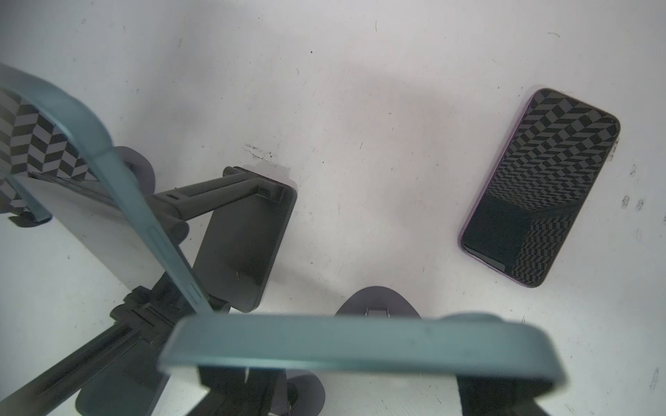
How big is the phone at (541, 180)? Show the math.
True size ≈ 15.0 cm
Edges: (495, 269), (582, 102)
Size in pixels = sqrt((582 - 495)^2 + (269 - 102)^2) = 188 px
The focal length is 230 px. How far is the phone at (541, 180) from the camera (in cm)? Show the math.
Depth = focal length * true size / size in pixels = 230 * 15.0 / 188 = 18.4 cm
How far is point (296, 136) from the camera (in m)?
0.229
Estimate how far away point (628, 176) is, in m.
0.193
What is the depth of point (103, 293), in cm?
23.5
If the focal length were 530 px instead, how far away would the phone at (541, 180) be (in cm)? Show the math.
Depth = focal length * true size / size in pixels = 530 * 15.0 / 188 = 42.3 cm
